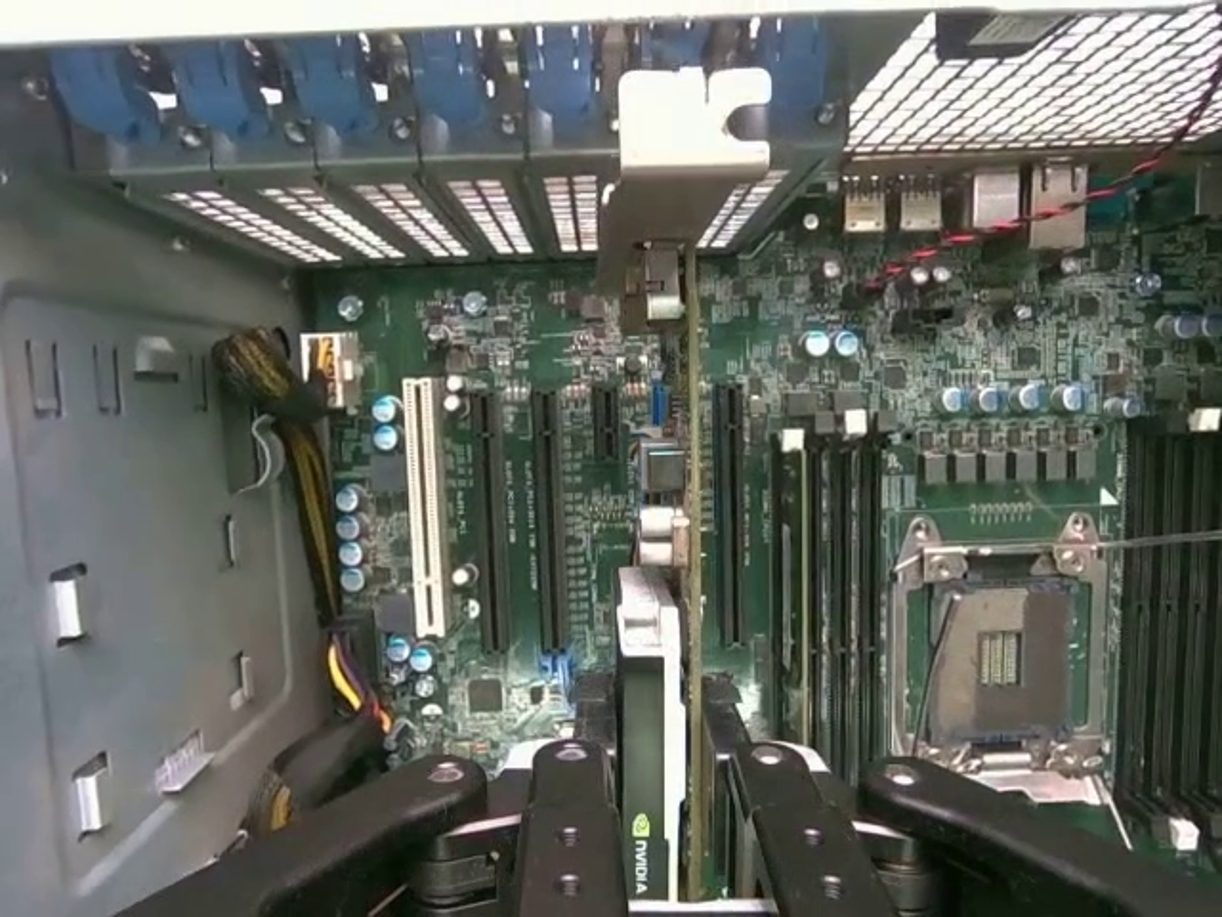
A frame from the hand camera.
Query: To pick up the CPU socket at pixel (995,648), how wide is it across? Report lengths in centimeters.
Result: around 7.8 cm
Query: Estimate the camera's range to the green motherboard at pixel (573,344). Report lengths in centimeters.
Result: around 25.7 cm
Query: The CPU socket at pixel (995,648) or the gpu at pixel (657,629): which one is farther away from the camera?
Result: the CPU socket
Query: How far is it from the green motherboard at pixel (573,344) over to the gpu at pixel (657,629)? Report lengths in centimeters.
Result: around 13.9 cm
